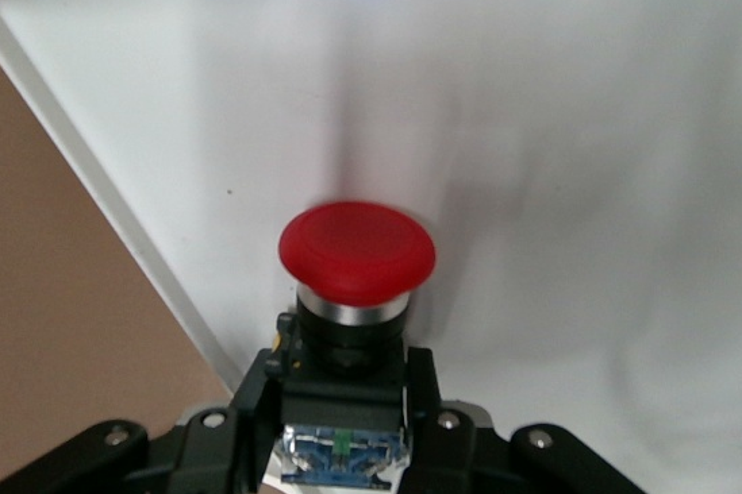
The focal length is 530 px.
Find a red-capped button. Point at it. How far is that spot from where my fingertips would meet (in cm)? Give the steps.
Where the fingertips would meet: pixel (347, 379), depth ≈ 16.4 cm
Red-capped button: pixel (361, 254), depth ≈ 12.6 cm
Forward = object depth − fingertip depth = 12.6 − 16.4 = -3.8 cm
Right of the fingertips ≈ 0.6 cm
Down from the fingertips ≈ -4.4 cm
Total distance = √(forward² + right² + down²) = √((-3.8)² + 0.6² + (-4.4)²) = 5.8 cm
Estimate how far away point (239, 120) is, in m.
0.139
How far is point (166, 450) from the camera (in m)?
0.113
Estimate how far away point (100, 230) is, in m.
0.312
